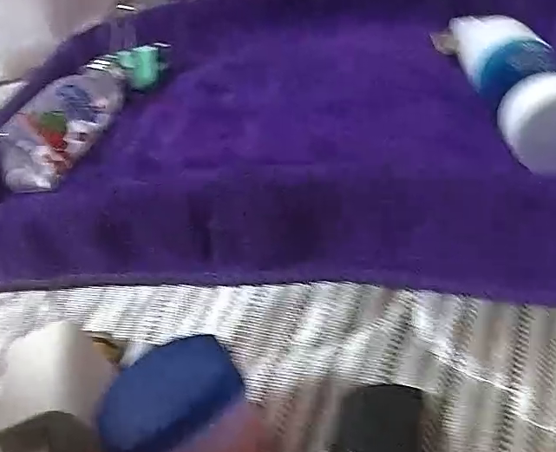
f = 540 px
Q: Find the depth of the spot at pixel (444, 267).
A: approximately 140 mm
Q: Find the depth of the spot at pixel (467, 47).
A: approximately 216 mm
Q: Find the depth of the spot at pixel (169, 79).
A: approximately 307 mm
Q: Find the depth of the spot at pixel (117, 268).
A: approximately 177 mm
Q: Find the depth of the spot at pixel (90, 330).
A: approximately 175 mm
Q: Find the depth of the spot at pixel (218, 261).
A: approximately 164 mm
